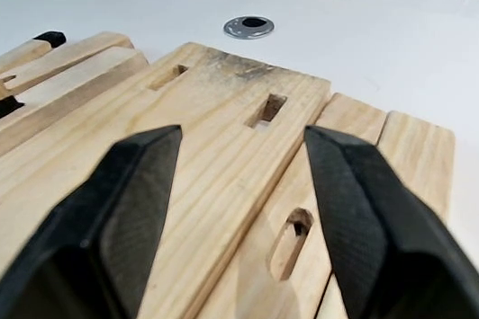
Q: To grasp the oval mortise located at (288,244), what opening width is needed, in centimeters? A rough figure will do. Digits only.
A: 1
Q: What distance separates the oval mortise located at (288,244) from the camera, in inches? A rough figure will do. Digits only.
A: 5
